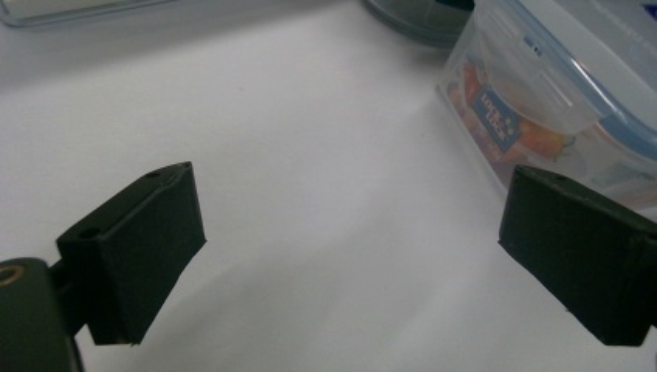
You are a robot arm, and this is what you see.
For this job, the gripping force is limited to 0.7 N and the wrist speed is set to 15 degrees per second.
> Which one's further back, the surface at [121, 42] or the box near [558, 99]? Answer in a sentence.
That would be the surface at [121, 42].
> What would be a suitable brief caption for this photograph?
Gripper above a white surface
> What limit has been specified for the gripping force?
0.7 N
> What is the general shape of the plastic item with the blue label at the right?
It is roughly rectangular and box-like.
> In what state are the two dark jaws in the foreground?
The jaws are open, with a clear gap between them.
> How far apart, point to point, are the surface at [509, 320] and the surface at [355, 298], in cm? Tell me briefly.
About 7 cm apart.
